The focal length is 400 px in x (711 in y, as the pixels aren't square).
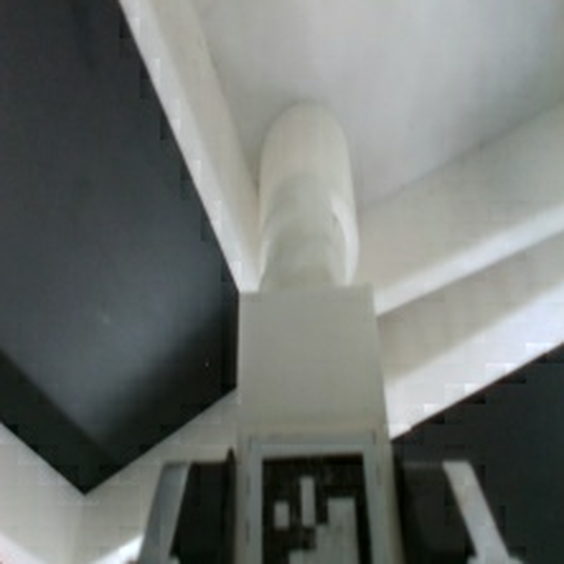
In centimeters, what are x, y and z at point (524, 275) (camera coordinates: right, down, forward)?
(8.6, -0.1, 14.3)

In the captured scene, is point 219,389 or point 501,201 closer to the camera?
point 501,201

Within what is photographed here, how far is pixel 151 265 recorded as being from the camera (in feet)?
0.58

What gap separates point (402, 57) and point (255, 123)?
0.05 meters

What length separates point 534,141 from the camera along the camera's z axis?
5.38 inches

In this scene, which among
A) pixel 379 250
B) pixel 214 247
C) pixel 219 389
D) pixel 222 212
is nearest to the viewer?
pixel 222 212

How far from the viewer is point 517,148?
0.453ft

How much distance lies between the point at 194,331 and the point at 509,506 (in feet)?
0.72

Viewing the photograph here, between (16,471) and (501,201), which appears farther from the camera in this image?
(16,471)

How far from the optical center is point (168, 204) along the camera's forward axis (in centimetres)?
16.1

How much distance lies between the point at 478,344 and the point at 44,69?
0.16 meters

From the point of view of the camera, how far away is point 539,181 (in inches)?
5.10

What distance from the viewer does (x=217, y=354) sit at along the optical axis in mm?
201

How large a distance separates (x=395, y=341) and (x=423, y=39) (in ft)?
0.22

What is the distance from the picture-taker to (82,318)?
0.19 meters

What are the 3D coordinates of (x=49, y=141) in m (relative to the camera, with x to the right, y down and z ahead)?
(-0.086, -0.029, 0.149)

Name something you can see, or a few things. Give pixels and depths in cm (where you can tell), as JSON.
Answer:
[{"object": "panel", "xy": [456, 227], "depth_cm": 13.5}, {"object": "post", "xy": [308, 252]}]

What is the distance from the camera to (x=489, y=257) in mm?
131
